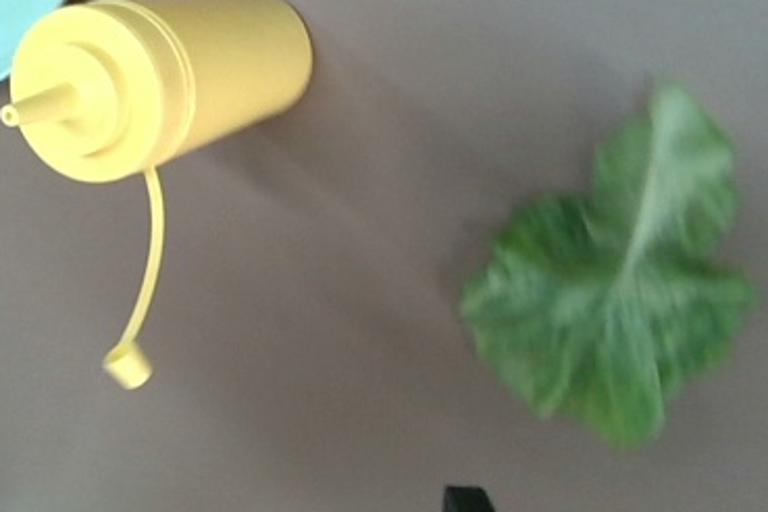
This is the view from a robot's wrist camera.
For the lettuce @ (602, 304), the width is 14 cm.
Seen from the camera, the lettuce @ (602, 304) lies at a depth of 37 cm.
